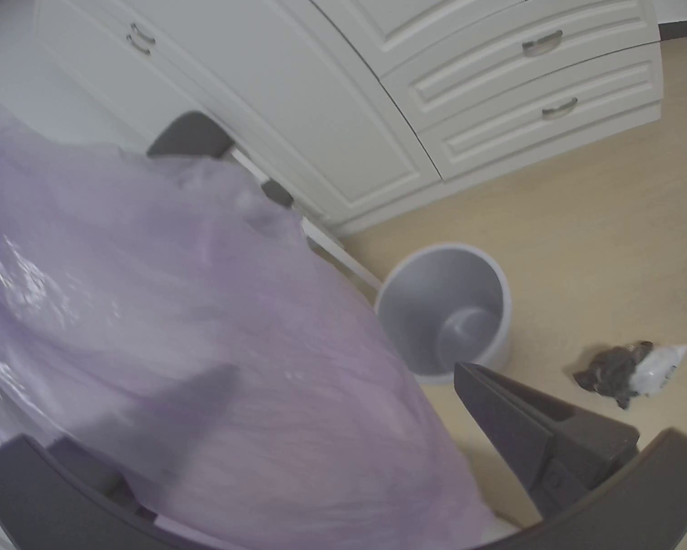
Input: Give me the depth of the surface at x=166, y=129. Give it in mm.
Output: ~530 mm
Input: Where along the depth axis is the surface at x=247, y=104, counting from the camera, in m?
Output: ~0.548 m
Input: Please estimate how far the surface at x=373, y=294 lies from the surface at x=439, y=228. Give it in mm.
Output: ~301 mm
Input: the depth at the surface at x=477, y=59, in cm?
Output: ~35.5 cm
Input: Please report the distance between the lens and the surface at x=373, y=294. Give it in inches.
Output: ~30.2 in
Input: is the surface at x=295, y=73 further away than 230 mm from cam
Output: yes
